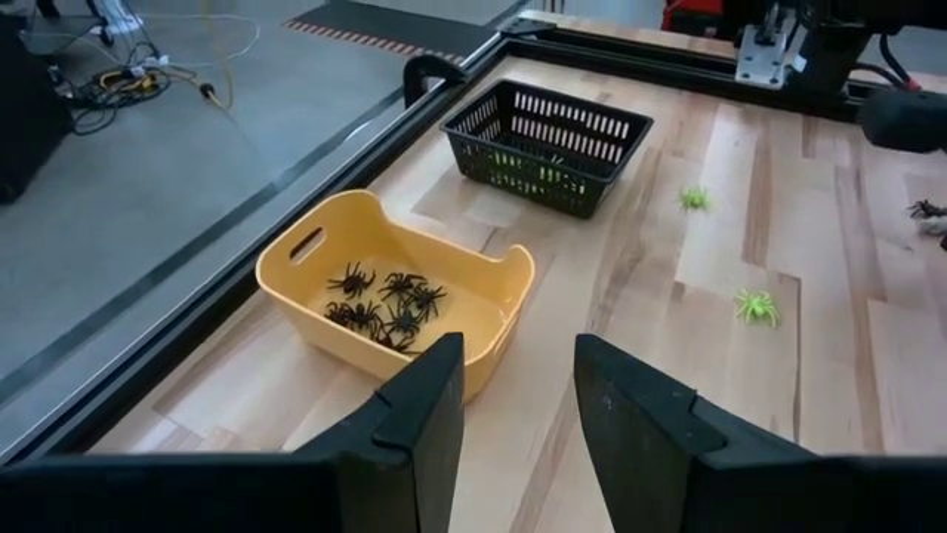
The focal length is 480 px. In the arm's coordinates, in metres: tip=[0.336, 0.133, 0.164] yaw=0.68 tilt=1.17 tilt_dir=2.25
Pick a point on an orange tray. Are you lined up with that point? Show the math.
Orange tray: at (320, 255)
Spot straight below the gripper: below the image
Offset right in the image: about -0.119 m
Offset up in the image: about 0.180 m
Image right, in the arm's axes = (cos(yaw), sin(yaw)) = (cos(0.68), sin(0.68)) = (0.778, 0.629)
Image up, in the arm's axes = (-sin(yaw), cos(yaw)) = (-0.629, 0.778)
Move = offset right * image right + offset up * image up = -0.119 * (0.778, 0.629) + 0.180 * (-0.629, 0.778) = (-0.206, 0.065) m
Target = tip + move = (0.336, 0.133) + (-0.206, 0.065) = (0.130, 0.198) m
Distance to move = sqrt((-0.206)^2 + 0.065^2) = 0.216 m
Lined up (within 0.02 m)? 0.216 >= 0.02, so no
